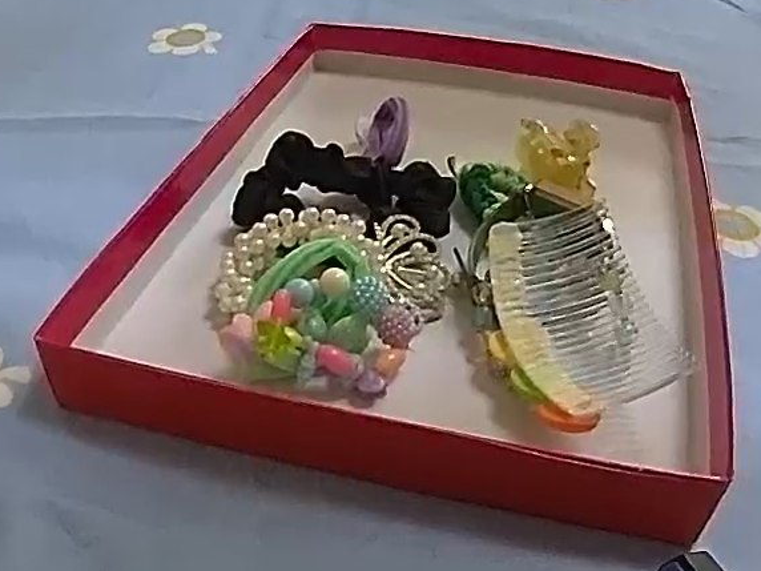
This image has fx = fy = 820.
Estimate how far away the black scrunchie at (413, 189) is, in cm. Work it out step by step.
Actual size ≈ 8.6 cm
Opposite edges: (245, 179), (455, 189)
Apparent size = sqrt((455 - 245)^2 + (189 - 179)^2) = 210 px
Depth = focal length * actual size / apparent size = 820 * 8.6 / 210 = 33.6 cm
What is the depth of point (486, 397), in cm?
26.2
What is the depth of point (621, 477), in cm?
20.3
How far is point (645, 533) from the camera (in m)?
0.211
